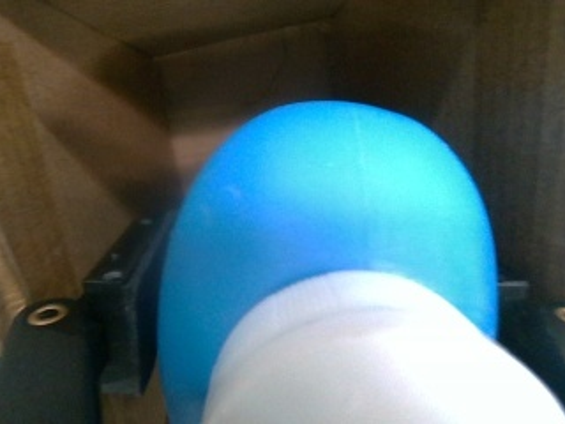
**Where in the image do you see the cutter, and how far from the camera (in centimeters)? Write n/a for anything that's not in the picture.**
n/a

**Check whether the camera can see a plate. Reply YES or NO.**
NO.

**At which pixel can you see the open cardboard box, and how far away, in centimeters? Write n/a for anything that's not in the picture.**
column 76, row 133, 9.6 cm

